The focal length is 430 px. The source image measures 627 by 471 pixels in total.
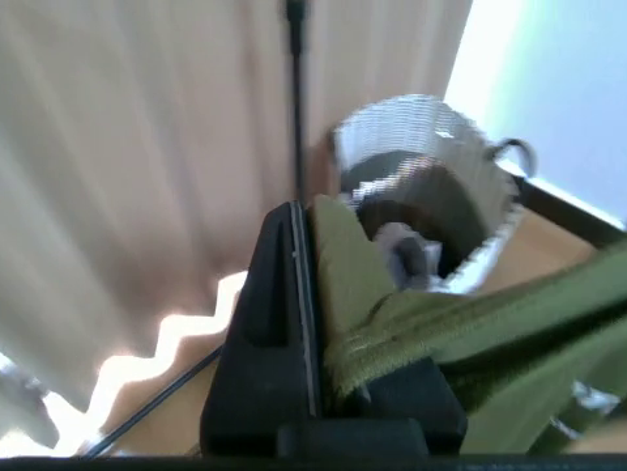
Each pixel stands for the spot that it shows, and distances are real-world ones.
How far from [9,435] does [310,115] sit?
0.955 m

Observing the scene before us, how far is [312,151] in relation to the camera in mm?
1051

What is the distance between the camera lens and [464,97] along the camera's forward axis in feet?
4.635

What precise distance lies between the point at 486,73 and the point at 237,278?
0.947 metres

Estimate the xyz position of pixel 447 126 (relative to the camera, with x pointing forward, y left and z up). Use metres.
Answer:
(1.037, -0.313, 0.257)

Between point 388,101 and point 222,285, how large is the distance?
60.5 cm

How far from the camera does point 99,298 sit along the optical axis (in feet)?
2.711

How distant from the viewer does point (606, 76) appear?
3.590ft

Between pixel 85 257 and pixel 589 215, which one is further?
pixel 589 215

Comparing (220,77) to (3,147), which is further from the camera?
(220,77)

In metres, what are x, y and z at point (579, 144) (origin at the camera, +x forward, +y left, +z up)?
(1.218, -0.714, 0.246)

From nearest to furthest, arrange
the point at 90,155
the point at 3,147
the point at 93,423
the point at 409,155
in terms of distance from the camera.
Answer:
1. the point at 3,147
2. the point at 90,155
3. the point at 93,423
4. the point at 409,155

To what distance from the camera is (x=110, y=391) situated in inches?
39.04

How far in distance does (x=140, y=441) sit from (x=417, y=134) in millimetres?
974

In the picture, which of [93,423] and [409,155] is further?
[409,155]

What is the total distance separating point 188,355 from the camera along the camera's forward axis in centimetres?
106.3

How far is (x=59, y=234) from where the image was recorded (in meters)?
0.678

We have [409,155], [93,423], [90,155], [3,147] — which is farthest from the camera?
[409,155]

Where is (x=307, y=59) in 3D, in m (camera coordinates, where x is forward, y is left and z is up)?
(0.861, 0.012, 0.353)

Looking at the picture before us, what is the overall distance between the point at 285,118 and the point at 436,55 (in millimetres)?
585

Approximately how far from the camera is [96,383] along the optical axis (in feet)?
3.190

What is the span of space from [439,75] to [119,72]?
1015 mm

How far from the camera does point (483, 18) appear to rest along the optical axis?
1.255 metres
